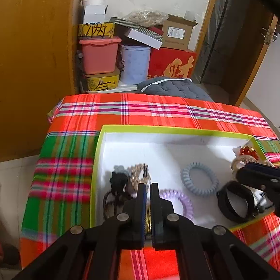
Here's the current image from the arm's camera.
the surface at (235, 85) depth estimate (millimeters) = 1590
the surface at (68, 217) behind the surface at (194, 268) (depth) (millimeters) = 103
spatial distance the surface at (79, 222) to the surface at (68, 217) (millimeters) = 15
closer to viewer the surface at (215, 99) vs the surface at (79, 222) = surface at (79, 222)
3D distance between the surface at (215, 99) and the surface at (235, 85) (millimeters) = 470
the surface at (41, 73) depth value (millimeters) = 445
lens-to-surface at (195, 78) distance (millimeters) = 1677
the surface at (195, 78)–the surface at (41, 73) distance (millimeters) = 1711
